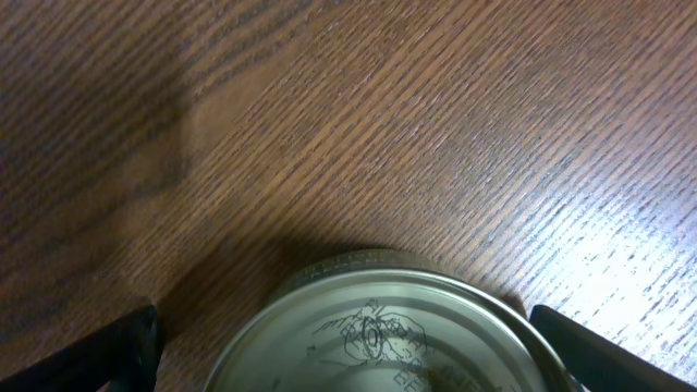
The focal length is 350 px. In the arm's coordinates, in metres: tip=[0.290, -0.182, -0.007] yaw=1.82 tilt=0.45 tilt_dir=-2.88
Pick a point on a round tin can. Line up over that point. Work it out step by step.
Round tin can: at (371, 325)
Spot straight below the gripper: (344, 324)
Error right in the image: about 0.006 m
Error up in the image: about 0.010 m
Image right, in the arm's axes = (cos(yaw), sin(yaw)) = (cos(1.82), sin(1.82)) = (-0.247, 0.969)
Image up, in the arm's axes = (-sin(yaw), cos(yaw)) = (-0.969, -0.247)
Move = error right * image right + error up * image up = 0.006 * (-0.247, 0.969) + 0.010 * (-0.969, -0.247) = (-0.011, 0.003) m
Target = tip + move = (0.290, -0.182) + (-0.011, 0.003) = (0.279, -0.179) m
Length of the move = sqrt((-0.011)^2 + 0.003^2) = 0.011 m
Lined up before the move (within 0.02 m)? 0.011 < 0.02, so yes
